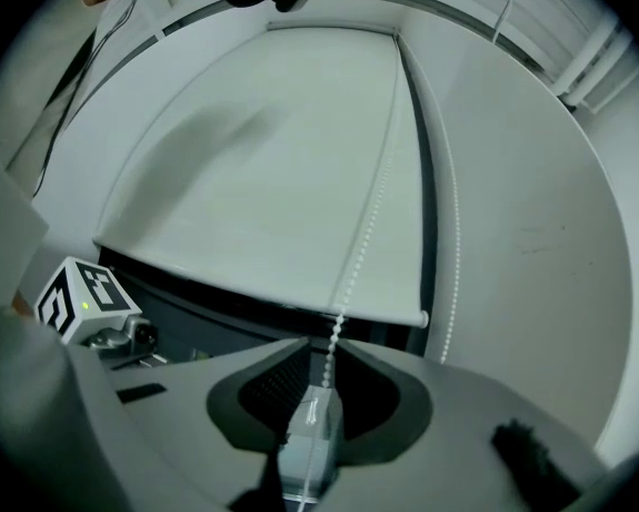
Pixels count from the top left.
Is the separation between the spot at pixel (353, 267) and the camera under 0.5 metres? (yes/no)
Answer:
Yes
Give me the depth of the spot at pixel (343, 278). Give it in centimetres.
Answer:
Approximately 21.3 centimetres
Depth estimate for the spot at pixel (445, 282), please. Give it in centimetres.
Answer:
Approximately 19.5 centimetres
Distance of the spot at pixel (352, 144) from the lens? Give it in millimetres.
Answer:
Approximately 269 millimetres
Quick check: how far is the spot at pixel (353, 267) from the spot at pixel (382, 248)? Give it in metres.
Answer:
Approximately 0.050 metres
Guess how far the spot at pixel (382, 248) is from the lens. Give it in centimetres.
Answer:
Approximately 22.3 centimetres
